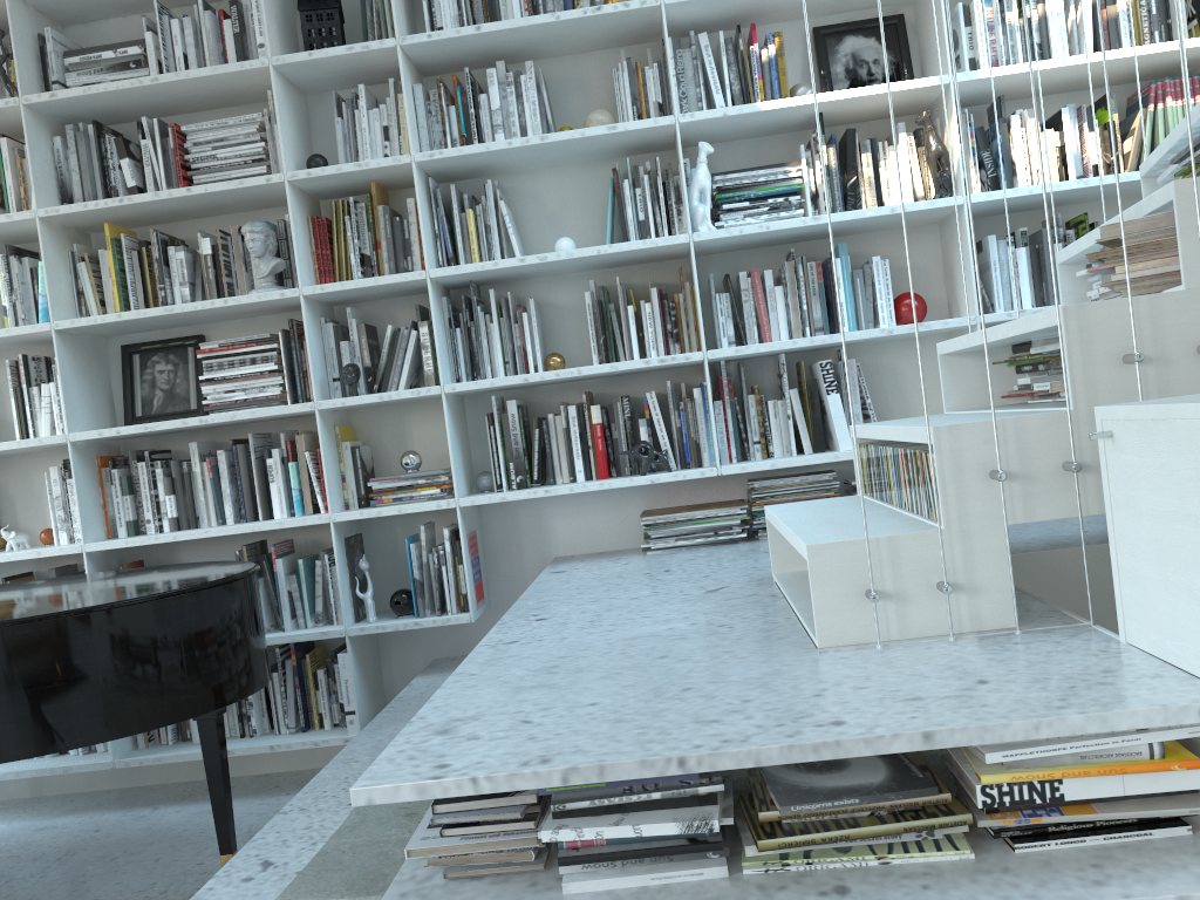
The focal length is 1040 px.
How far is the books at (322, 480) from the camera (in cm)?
355.0
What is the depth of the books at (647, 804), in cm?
144.7
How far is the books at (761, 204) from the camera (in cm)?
342.0
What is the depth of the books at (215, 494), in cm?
359.2
